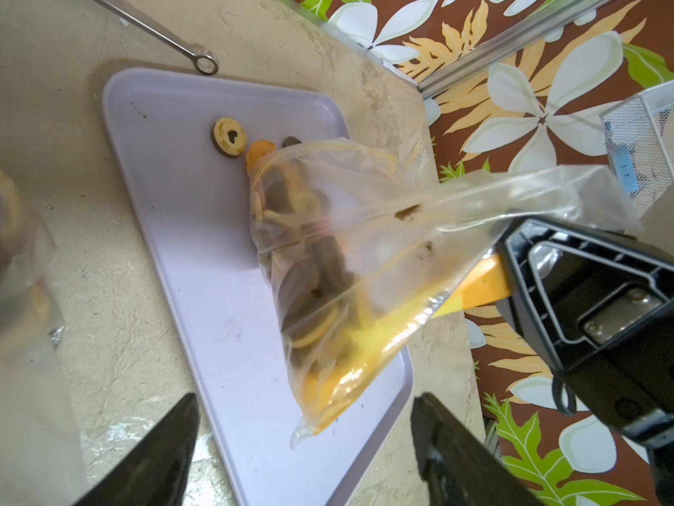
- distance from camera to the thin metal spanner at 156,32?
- It's about 21.5 cm away.
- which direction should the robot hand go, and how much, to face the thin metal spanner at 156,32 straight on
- Needs 11.6 cm to the left and 12.9 cm up to point at the thin metal spanner at 156,32.
